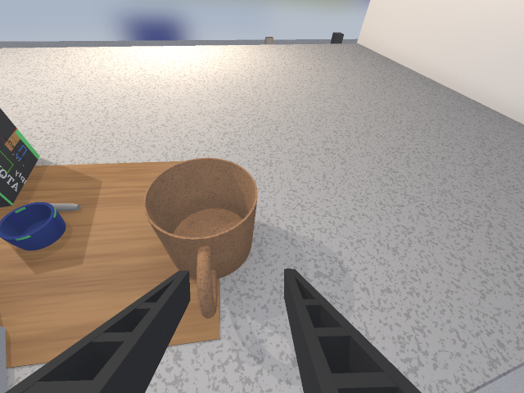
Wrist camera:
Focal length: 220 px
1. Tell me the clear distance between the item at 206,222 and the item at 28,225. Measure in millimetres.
107 mm
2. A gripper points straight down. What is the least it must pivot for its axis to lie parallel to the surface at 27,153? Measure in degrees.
0 degrees
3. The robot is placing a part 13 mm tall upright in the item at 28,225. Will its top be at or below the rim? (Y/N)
Y
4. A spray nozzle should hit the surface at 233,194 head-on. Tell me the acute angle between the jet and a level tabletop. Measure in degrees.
2 degrees
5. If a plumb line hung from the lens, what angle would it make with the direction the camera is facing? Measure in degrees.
43 degrees
